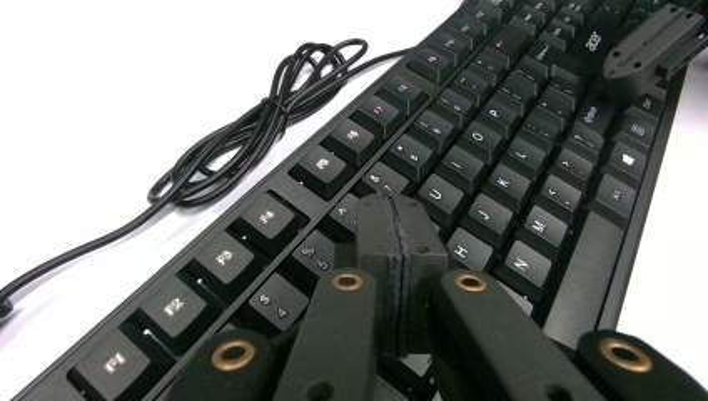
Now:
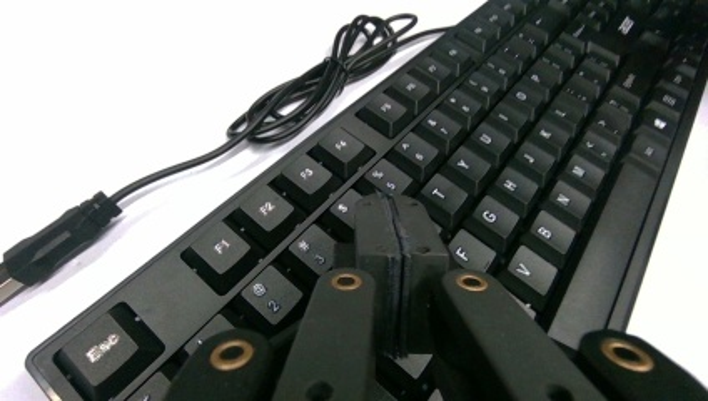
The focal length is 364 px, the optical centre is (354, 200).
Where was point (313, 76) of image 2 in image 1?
[249, 120]
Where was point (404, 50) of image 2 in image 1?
[355, 80]
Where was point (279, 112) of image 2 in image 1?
[209, 167]
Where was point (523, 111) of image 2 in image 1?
[479, 154]
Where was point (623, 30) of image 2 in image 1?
[591, 47]
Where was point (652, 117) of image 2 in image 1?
[619, 152]
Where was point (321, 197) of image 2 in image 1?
[242, 283]
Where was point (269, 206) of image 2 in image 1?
[178, 302]
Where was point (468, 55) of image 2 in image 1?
[420, 90]
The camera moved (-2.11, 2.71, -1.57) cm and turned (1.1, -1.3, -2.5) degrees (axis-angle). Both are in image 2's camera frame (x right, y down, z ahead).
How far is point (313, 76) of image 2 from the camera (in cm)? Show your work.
Match in image 1: (249, 120)
Lens distortion: small
Without the rotation = (249, 120) rotated by (-1.1, 1.3, 2.5) degrees = (262, 123)
Shift in x = 262 − 313 = -51 px
Pixels from centre = 262 − 354 = -92 px
Depth = (focal length × move right − pixels from centre × move ahead) ÷ shift = (364 × (-2.11) − (-92) × (-1.57)) ÷ (-51) = (-768.04 − 144.44) ÷ (-51) = -912.48 ÷ (-51) = 17.9 cm
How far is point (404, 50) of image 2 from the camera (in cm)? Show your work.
Match in image 1: (355, 80)
Lens distortion: small
Without the rotation = (355, 80) rotated by (-1.1, 1.3, 2.5) degrees = (368, 88)
Shift in y = 88 − 50 = 38 px
Pixels from centre = 88 − 200 = -112 px
Depth = (focal length × move down − pixels from centre × move ahead) ÷ shift = (364 × 2.71 − (-112) × (-1.57)) ÷ 38 = (986.44 − 175.84) ÷ 38 = 810.6 ÷ 38 = 21.3 cm
